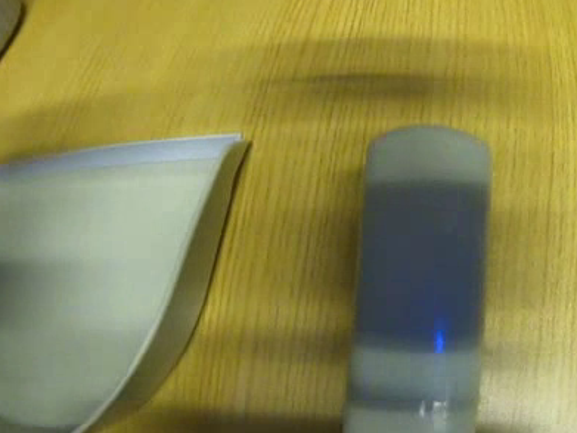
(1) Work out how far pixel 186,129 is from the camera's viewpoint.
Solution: 22.5 centimetres
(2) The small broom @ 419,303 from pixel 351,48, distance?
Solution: 15.3 centimetres
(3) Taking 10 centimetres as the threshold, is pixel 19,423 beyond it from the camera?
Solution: yes
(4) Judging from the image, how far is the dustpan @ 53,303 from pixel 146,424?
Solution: 8.3 centimetres
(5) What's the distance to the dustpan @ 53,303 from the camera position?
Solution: 21.0 centimetres
